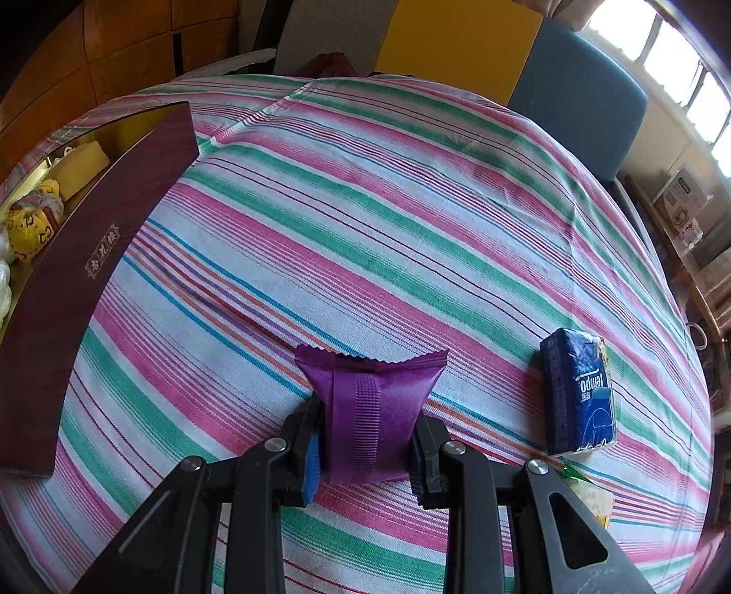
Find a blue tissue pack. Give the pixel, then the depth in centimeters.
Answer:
(579, 393), 11.5 centimeters

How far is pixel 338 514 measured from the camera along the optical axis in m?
0.097

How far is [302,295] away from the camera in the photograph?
14.1 cm

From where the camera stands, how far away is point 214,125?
21.4 centimetres

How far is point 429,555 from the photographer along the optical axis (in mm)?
92

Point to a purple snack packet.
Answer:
(373, 411)

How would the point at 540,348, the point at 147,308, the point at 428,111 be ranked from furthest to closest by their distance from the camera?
1. the point at 428,111
2. the point at 540,348
3. the point at 147,308

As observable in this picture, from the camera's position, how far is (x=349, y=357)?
9.8 centimetres

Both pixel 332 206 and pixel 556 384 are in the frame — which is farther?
pixel 332 206

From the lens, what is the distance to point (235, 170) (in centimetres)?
17.7

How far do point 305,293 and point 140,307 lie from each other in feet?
0.313

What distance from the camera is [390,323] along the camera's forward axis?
5.64 inches

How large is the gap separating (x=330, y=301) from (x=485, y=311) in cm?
9.2

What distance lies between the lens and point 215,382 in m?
0.112

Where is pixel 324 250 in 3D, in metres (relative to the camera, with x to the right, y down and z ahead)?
(-0.022, -0.040, 0.156)

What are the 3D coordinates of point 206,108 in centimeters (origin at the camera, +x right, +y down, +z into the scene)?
(-19.8, -26.6, 23.7)

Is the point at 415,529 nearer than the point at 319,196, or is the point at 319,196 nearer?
the point at 415,529

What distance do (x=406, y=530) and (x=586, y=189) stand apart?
36.1cm

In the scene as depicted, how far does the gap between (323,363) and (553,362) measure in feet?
0.433
